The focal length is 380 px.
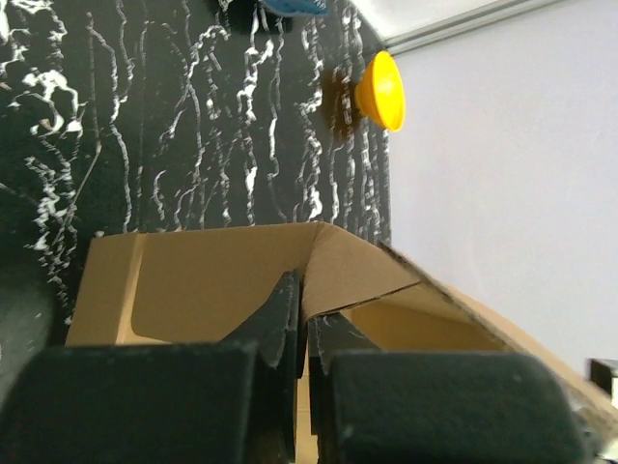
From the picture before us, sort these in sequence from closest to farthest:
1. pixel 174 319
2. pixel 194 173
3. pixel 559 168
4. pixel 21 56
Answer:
pixel 174 319, pixel 21 56, pixel 194 173, pixel 559 168

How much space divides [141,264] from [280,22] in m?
0.369

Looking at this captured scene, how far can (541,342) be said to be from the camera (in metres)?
0.621

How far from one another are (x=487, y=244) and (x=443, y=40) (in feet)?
1.339

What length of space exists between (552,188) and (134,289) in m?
0.658

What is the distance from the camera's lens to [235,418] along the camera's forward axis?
3.7 centimetres

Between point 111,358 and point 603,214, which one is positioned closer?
point 111,358

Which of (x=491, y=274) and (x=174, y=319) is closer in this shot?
(x=174, y=319)

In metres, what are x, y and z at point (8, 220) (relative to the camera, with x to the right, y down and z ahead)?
(-0.177, -0.009, 0.218)

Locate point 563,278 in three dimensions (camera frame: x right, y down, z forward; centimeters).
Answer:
(41.3, 7.1, 60.8)

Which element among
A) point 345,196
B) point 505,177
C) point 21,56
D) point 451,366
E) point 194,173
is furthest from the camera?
point 505,177

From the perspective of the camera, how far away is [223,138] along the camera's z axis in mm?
366

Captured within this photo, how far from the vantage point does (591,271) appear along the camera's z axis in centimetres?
58.8

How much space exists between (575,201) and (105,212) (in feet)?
2.195

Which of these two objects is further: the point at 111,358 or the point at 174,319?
the point at 174,319

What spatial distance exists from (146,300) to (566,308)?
64.8 centimetres

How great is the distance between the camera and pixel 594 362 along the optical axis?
30.9cm

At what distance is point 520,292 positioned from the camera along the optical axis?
64.1 centimetres

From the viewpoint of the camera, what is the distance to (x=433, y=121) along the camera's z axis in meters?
0.739

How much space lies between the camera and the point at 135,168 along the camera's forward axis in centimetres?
28.7

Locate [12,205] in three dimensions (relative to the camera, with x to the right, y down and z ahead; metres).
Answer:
(-0.176, -0.018, 0.220)

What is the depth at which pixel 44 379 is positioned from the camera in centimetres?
4.0

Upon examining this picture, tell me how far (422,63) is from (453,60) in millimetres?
61
